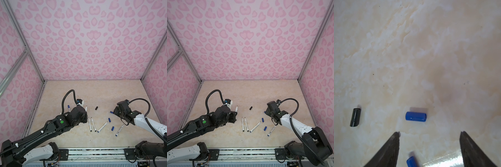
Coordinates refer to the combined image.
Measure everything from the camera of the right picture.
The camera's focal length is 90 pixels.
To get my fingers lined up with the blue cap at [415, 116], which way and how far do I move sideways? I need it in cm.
2.1 centimetres to the left to line up with the blue cap at [415, 116].
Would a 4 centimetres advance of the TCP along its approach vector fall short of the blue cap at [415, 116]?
yes
